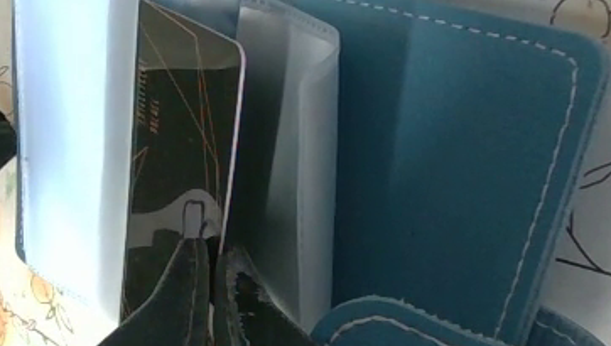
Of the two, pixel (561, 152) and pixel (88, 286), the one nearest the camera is pixel (561, 152).
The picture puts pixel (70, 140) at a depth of 18.1 cm.
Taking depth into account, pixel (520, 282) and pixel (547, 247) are 0.7 cm apart.
